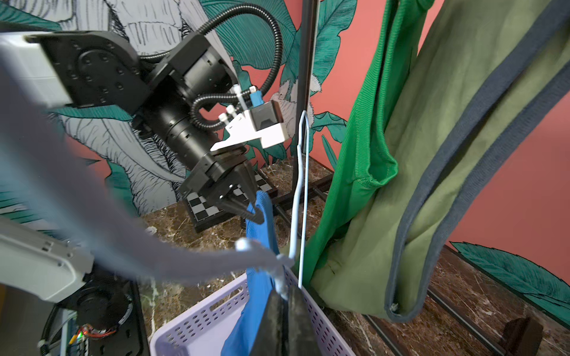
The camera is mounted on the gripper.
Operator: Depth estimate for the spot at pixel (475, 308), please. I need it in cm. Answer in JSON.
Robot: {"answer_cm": 44.0}
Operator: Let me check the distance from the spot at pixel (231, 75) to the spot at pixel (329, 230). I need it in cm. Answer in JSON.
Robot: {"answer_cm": 27.0}
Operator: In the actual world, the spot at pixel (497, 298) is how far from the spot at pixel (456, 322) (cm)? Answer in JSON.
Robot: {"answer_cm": 13.5}
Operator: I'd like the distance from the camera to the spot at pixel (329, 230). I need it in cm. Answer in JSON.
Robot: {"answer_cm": 35.2}
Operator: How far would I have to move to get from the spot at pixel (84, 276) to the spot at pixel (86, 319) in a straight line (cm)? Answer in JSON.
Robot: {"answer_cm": 9.0}
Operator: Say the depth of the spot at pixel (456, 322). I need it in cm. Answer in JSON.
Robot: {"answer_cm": 41.9}
